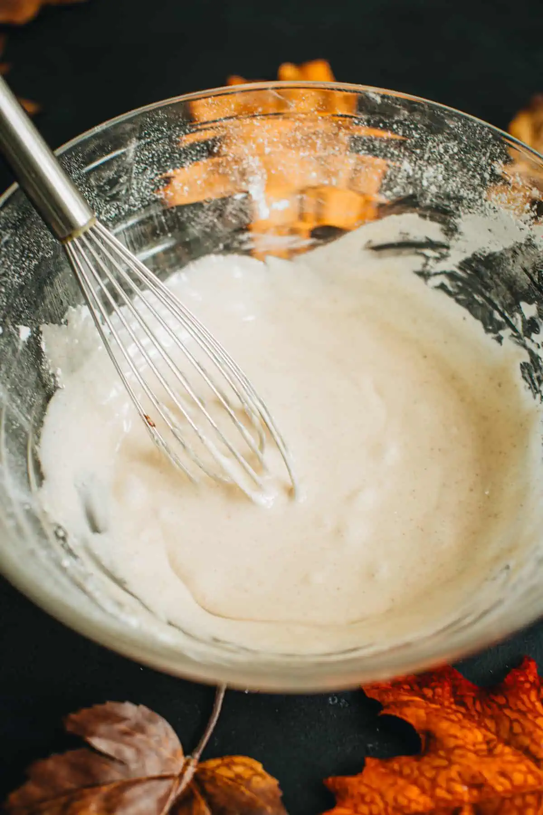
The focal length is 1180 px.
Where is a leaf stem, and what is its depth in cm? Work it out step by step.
Location: (198, 748)
Edge pixels: (166, 812), (225, 684)
Size in pixels = sqrt((225 - 166)**2 + (812 - 684)**2) = 141 px
Actual size ~ 5.1 cm
Distance = focal length * actual size / size in pixels = 1180 * 5.1 / 141 = 42.7 cm
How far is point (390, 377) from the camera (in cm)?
52.5
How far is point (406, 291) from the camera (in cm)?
53.9
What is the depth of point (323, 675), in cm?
39.0
